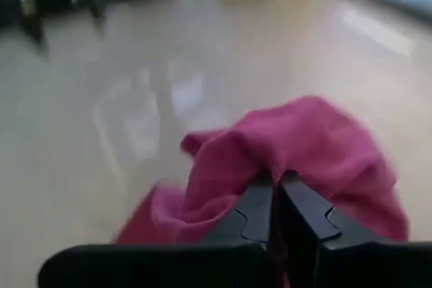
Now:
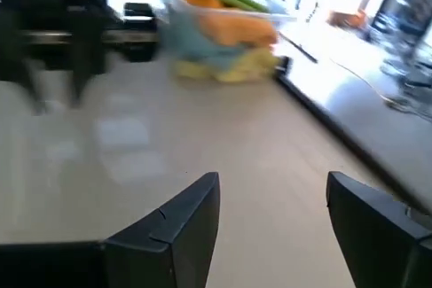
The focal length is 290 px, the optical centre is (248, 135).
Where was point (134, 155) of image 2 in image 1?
[217, 70]
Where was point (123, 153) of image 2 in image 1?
[208, 71]
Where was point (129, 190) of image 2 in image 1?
[224, 94]
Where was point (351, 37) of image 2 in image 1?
out of view
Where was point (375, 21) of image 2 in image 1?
out of view
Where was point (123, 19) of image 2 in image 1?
out of view
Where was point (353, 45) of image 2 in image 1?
out of view
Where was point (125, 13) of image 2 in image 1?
out of view
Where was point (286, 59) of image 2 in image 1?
out of view
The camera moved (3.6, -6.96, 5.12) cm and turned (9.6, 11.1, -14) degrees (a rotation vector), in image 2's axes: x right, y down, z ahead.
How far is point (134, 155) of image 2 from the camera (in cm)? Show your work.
Match in image 1: (217, 70)
Lens distortion: small
With the camera's turn undone = (217, 70) rotated by (-9.6, -11.1, 14) degrees = (171, 105)
Shift in y = 105 − 155 = -50 px
Pixels from centre = 105 − 135 = -30 px
Depth = (focal length × move down − pixels from centre × move ahead) ÷ shift = (290 × (-6.96) − (-30) × 5.12) ÷ (-50) = (-2018.4 − (-153.6)) ÷ (-50) = -1864.8 ÷ (-50) = 37.3 cm
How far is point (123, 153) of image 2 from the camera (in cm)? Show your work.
Match in image 1: (208, 71)
Lens distortion: small
With the camera's turn undone = (208, 71) rotated by (-9.6, -11.1, 14) degrees = (162, 104)
Shift in y = 104 − 153 = -49 px
Pixels from centre = 104 − 135 = -31 px
Depth = (focal length × move down − pixels from centre × move ahead) ÷ shift = (290 × (-6.96) − (-31) × 5.12) ÷ (-49) = (-2018.4 − (-158.72)) ÷ (-49) = -1859.68 ÷ (-49) = 38.0 cm
